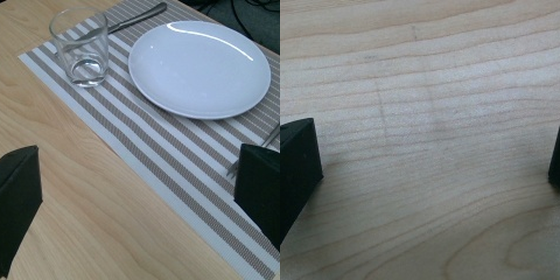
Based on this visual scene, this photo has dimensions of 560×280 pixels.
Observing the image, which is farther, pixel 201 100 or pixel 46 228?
pixel 201 100

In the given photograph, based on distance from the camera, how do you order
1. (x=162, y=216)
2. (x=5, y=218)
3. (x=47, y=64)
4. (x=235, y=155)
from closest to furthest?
(x=5, y=218) → (x=162, y=216) → (x=235, y=155) → (x=47, y=64)

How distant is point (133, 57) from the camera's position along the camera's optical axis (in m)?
0.381

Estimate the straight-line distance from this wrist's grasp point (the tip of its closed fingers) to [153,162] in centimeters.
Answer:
19.9

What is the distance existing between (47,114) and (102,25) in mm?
146

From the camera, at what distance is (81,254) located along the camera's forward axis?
0.825 ft

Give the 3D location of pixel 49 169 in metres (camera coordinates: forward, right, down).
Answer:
(0.298, -0.110, 0.036)

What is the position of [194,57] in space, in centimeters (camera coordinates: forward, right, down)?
(40.1, 8.3, -12.7)

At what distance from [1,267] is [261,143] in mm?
327

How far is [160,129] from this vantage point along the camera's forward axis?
33.4cm

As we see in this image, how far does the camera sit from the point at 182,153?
0.318m

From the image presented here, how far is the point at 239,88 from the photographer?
36.8cm

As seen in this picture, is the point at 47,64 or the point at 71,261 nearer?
the point at 71,261

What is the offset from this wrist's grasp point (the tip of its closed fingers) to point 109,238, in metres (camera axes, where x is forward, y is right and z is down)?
(0.148, -0.031, 0.094)

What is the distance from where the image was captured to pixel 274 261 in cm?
26.1

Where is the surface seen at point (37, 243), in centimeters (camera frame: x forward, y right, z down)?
(25.4, -10.6, 10.8)

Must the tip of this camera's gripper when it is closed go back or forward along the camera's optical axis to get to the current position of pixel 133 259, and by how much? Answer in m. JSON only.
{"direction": "forward", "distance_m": 0.140}

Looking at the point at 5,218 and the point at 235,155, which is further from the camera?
the point at 235,155

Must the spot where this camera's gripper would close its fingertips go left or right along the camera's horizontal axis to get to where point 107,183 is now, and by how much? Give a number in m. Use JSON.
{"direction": "left", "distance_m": 0.036}

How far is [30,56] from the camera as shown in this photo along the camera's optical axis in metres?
0.398

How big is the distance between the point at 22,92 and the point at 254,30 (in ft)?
4.809

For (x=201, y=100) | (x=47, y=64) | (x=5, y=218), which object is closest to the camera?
(x=5, y=218)

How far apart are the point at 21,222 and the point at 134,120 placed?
27.1cm

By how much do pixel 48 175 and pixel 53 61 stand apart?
19.9 cm

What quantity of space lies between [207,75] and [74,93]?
0.645 feet

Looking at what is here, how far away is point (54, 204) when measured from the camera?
0.904 feet

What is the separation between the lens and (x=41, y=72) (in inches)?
14.98
